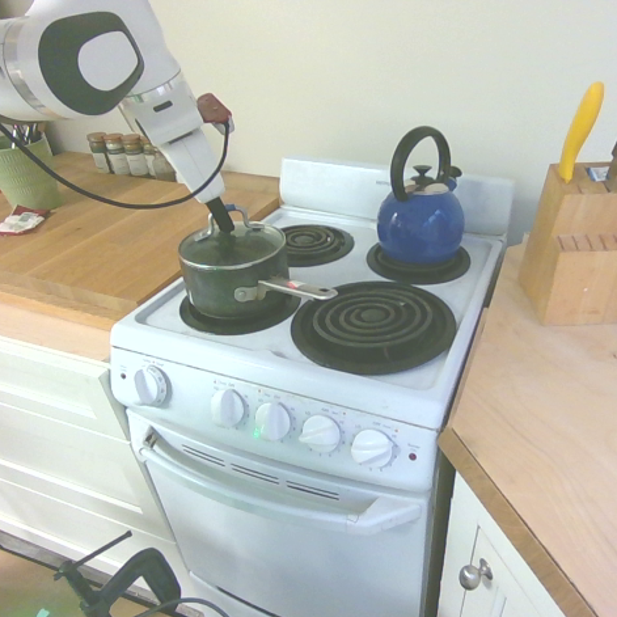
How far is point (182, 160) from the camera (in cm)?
57.1
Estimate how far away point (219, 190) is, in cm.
60.7
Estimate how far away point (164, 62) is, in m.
0.56
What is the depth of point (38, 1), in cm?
46.8
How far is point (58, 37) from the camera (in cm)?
45.2
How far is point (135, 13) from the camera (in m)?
0.52
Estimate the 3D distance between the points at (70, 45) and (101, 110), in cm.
6.3
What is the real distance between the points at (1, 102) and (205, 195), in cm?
20.8
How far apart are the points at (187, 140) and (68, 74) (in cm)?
13.0
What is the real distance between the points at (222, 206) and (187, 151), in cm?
13.5
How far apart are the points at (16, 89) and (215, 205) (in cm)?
25.3
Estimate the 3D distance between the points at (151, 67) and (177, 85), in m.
0.03
